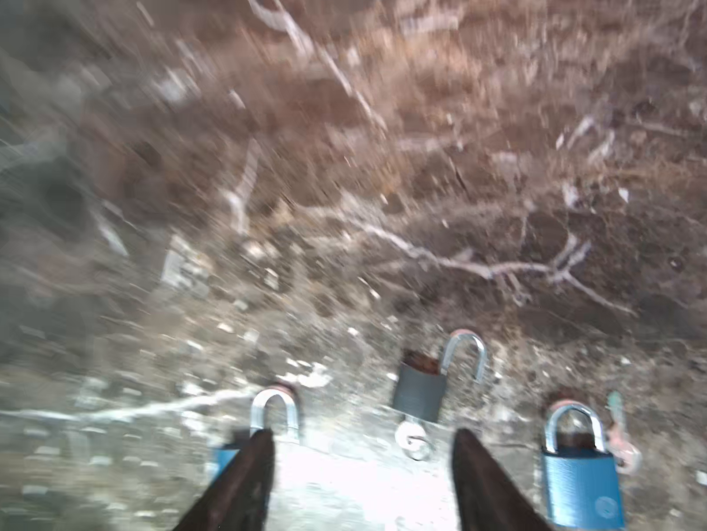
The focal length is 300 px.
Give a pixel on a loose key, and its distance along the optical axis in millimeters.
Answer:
(620, 442), 168 millimeters

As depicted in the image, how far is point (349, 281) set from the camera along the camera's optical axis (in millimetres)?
215

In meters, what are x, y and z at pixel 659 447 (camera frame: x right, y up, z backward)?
(0.178, -0.099, -0.165)

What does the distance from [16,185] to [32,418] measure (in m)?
0.21

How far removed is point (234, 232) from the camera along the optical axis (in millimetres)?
240

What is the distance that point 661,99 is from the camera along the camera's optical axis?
18.8cm

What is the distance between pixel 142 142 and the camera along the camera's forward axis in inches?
10.65

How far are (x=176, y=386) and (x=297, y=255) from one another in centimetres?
13.6

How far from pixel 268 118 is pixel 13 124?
27.6 cm

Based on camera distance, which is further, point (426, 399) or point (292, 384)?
point (292, 384)

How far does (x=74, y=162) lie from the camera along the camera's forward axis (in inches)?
11.18

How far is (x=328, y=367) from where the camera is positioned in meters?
0.21

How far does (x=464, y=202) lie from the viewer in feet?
0.67

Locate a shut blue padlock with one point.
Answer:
(582,483)

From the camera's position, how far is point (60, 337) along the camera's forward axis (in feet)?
0.86

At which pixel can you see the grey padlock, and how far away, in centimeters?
(421, 391), 18.5 centimeters

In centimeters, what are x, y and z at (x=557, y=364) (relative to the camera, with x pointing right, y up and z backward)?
(12.7, -5.8, -18.1)

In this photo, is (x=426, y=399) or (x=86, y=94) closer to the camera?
(x=426, y=399)

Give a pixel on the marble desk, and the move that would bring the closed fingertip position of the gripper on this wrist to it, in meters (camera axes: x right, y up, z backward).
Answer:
[536,184], offset (0.121, 0.104, -0.105)

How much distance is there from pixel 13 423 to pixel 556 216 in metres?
0.47

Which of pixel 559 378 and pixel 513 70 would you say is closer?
pixel 559 378
